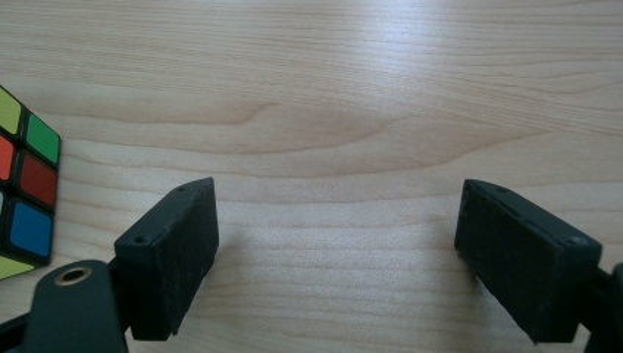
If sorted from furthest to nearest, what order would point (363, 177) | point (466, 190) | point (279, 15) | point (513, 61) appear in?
point (279, 15) > point (513, 61) > point (363, 177) > point (466, 190)

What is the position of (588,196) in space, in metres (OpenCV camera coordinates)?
(0.096, 0.007, 0.110)

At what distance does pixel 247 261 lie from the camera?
10.3 centimetres

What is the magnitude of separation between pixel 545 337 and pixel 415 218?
51mm

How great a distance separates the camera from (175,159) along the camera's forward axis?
124 millimetres

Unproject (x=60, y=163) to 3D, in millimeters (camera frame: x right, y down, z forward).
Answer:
(-98, -5, 125)

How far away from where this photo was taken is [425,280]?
98 millimetres

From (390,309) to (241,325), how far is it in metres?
0.044

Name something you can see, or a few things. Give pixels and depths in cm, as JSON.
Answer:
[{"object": "puzzle cube", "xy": [25, 183], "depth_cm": 10.3}]

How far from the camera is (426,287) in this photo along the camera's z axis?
9.7 centimetres

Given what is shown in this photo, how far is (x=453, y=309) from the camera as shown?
0.307ft

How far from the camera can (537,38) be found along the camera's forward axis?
0.493ft

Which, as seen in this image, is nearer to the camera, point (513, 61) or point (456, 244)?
point (456, 244)

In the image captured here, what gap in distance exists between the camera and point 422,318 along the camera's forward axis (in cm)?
9.3

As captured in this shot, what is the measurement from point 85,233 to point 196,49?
0.317ft

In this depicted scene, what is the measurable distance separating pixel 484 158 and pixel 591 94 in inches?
2.37

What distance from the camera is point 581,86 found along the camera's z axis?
135 millimetres

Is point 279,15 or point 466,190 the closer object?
point 466,190
